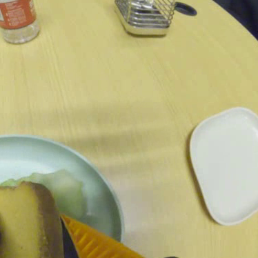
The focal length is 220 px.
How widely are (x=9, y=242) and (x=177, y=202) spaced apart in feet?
0.570

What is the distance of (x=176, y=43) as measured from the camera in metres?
0.347

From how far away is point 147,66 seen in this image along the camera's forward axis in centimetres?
30.8

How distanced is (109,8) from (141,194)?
0.367 meters

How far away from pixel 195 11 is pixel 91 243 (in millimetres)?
515

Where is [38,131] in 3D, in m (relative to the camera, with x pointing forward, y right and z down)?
(0.231, -0.100, 0.003)

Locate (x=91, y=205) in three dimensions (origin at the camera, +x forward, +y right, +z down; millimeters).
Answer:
(199, -30, 83)

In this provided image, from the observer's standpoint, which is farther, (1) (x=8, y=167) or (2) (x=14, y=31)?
(2) (x=14, y=31)

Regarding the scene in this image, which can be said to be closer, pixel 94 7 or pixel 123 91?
pixel 123 91

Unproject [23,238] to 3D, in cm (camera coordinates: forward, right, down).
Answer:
(10.2, -5.2, 7.3)

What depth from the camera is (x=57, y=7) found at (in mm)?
353

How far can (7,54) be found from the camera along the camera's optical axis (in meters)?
0.278

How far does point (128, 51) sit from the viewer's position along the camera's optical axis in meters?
0.318

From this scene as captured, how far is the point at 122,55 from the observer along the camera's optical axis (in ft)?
1.018

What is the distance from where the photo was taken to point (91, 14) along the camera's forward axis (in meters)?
0.354

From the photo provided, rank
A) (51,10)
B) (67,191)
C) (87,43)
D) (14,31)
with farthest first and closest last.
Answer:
1. (51,10)
2. (87,43)
3. (14,31)
4. (67,191)

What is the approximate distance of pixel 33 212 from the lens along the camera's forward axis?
0.110 m

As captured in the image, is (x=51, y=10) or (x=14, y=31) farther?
(x=51, y=10)

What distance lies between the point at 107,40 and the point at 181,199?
271mm

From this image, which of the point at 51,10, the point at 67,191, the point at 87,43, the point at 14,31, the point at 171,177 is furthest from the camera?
the point at 51,10

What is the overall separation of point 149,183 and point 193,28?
0.339 metres

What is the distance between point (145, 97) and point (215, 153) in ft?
0.392

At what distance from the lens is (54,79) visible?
270 millimetres
